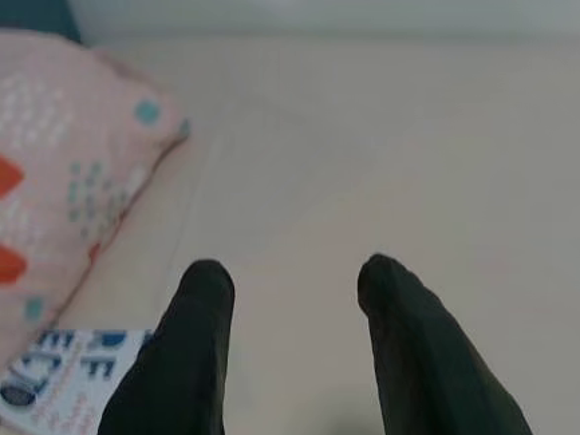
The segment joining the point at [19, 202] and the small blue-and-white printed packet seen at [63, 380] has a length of 19 cm.
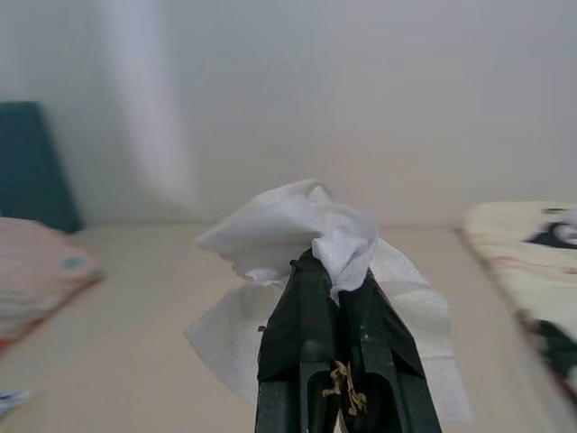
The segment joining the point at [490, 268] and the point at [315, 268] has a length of 83 cm.
